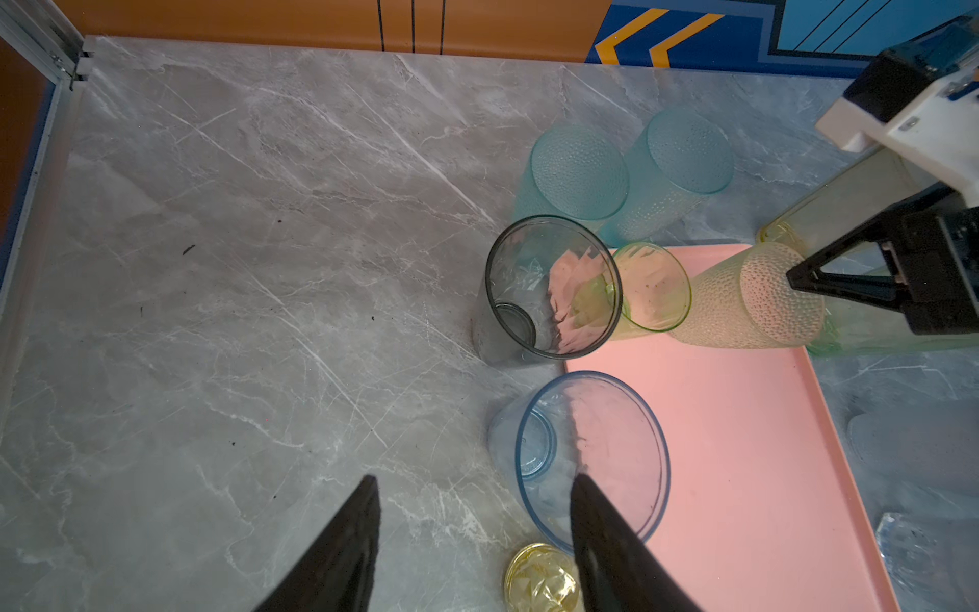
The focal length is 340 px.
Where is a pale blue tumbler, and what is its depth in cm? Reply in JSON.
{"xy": [678, 158], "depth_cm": 27.8}
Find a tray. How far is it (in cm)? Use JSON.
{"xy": [763, 538], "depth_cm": 31.0}
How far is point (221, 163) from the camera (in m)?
0.333
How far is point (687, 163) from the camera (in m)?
0.277
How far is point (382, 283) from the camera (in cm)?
32.5
